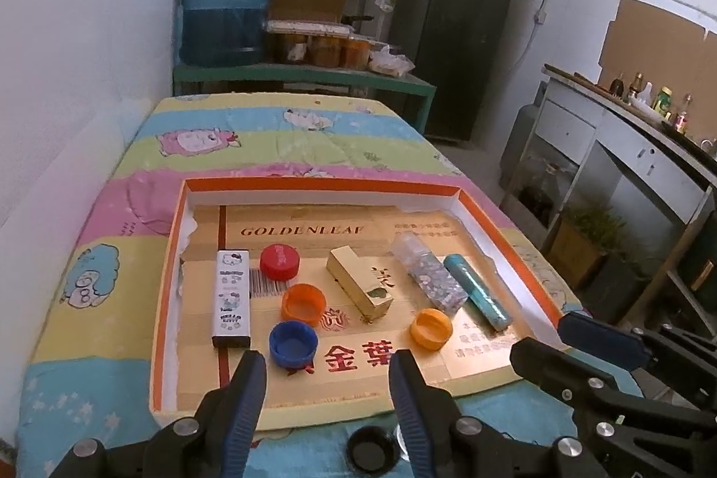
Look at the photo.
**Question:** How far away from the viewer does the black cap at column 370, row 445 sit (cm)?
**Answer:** About 17.5 cm.

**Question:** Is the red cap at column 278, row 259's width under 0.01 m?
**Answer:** No.

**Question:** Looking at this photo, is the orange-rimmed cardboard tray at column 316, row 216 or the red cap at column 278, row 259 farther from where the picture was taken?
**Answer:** The orange-rimmed cardboard tray.

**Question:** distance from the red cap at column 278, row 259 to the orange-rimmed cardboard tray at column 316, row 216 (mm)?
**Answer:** About 94 mm.

